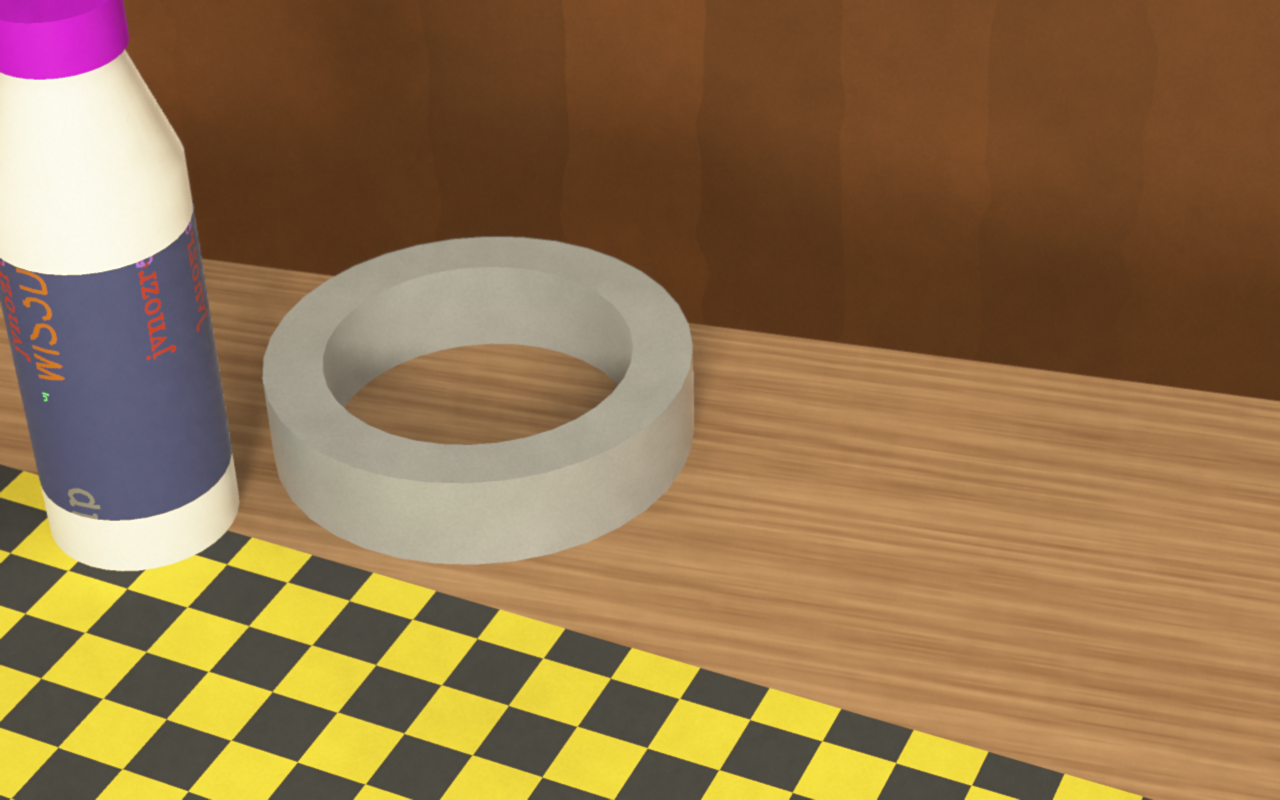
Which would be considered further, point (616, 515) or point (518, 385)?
point (518, 385)

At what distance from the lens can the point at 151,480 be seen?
1.848ft

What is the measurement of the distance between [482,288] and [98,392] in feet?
0.407

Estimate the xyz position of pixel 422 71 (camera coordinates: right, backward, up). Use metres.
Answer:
(-0.081, -0.915, 0.122)

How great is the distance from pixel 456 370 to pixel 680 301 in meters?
0.312

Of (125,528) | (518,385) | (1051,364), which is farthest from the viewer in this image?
(1051,364)

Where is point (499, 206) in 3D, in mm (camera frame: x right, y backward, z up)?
(-54, -941, 74)

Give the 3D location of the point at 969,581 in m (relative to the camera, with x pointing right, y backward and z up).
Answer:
(0.075, -0.565, -0.042)

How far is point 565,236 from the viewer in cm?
94.1

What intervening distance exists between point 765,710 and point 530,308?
0.151 meters

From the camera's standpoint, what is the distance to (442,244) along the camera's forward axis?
25.34 inches

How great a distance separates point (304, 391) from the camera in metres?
0.592

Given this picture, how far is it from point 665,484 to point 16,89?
17.9cm

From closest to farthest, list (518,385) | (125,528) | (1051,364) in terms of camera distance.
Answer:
(125,528) < (518,385) < (1051,364)

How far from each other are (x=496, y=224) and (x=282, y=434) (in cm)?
37.0

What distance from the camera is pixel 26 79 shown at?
0.512 m

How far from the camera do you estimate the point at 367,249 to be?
970 millimetres

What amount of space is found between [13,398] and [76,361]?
10.1 cm

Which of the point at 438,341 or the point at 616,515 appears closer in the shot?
the point at 616,515

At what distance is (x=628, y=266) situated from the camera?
0.633 metres

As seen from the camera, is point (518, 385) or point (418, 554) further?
point (518, 385)

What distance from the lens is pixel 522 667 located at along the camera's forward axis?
1.790 feet

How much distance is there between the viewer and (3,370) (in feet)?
2.117
